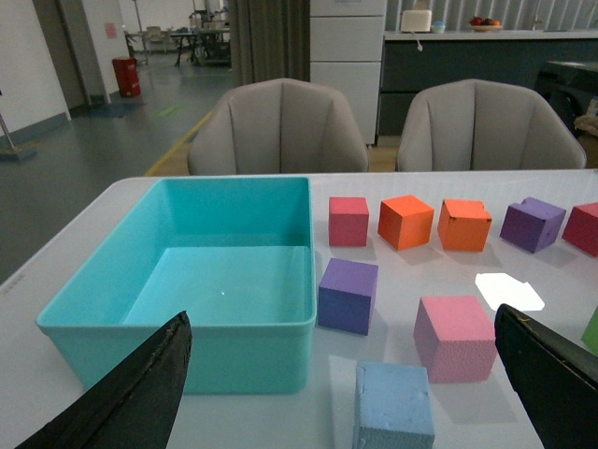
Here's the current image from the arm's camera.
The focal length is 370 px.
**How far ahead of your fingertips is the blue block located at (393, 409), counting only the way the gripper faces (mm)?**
Roughly 99 millimetres.

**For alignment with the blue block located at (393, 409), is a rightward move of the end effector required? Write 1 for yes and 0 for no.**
1

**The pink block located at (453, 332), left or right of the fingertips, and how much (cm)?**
Right by 13.6 centimetres.

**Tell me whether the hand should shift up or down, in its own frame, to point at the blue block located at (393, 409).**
Down.

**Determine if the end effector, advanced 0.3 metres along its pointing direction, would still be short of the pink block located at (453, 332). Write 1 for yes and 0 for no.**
0

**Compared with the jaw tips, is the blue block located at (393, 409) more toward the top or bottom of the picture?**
Bottom.

